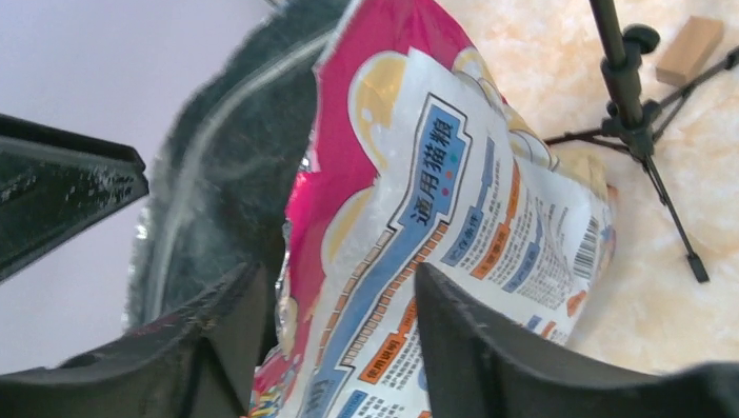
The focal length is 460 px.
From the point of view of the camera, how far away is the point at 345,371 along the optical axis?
22.6 cm

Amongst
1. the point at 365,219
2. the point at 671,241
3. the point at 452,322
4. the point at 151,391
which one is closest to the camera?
the point at 151,391

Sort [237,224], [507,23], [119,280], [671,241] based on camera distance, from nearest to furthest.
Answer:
[237,224] → [671,241] → [507,23] → [119,280]

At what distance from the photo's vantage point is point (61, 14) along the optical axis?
512mm

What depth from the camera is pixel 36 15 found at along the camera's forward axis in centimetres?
49.4

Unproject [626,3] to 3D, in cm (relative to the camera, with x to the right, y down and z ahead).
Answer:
(24.9, -19.9, 44.8)

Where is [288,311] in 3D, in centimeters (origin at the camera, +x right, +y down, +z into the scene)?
(-3.1, 3.9, 17.2)

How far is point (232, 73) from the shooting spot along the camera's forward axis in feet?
0.642

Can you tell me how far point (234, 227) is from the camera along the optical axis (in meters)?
0.225

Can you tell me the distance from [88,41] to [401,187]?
53.6cm

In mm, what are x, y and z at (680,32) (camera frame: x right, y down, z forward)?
(262, -149, 391)

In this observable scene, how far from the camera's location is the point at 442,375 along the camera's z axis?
10.9 centimetres

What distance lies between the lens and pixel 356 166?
18.2cm

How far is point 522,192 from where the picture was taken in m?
0.251

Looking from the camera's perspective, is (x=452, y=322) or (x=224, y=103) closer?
(x=452, y=322)

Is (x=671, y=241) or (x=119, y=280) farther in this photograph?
(x=119, y=280)

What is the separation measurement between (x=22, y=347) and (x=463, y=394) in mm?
677

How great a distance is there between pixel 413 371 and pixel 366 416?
1.38 inches

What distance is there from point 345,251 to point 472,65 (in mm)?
114

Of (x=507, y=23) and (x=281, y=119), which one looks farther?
(x=507, y=23)

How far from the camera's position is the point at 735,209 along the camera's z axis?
35.8cm

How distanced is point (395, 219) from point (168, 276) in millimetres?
112

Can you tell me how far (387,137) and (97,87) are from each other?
1.730 feet
